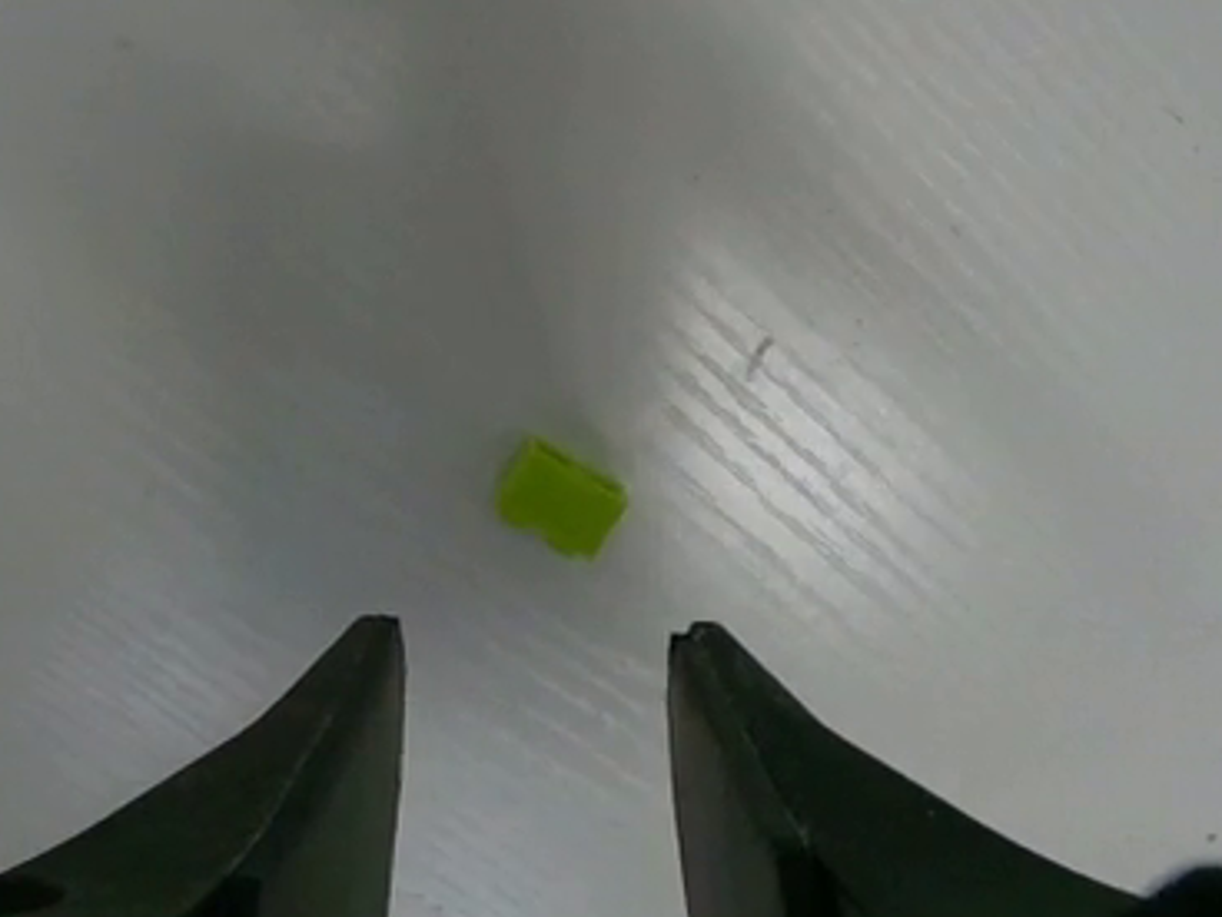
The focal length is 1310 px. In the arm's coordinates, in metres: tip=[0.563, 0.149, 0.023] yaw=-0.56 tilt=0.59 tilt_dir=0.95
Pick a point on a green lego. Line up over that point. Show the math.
Green lego: at (559, 500)
Where the gripper would land: (527, 541)
Error right in the picture ≈ 0.005 m
Error up in the picture ≈ 0.007 m
Picture right, in the arm's axes = (cos(yaw), sin(yaw)) = (cos(-0.56), sin(-0.56)) = (0.847, -0.531)
Picture up, in the arm's axes = (-sin(yaw), cos(yaw)) = (0.531, 0.847)
Move = error right × picture right + error up × picture up = 0.005 × (0.847, -0.531) + 0.007 × (0.531, 0.847) = (0.008, 0.003) m
Target = tip + move = (0.563, 0.149) + (0.008, 0.003) = (0.571, 0.152) m
Length of the move = √(0.008² + 0.003²) = 0.009 m
Lined up before moving (within 0.02 m)? 0.009 < 0.02, so yes
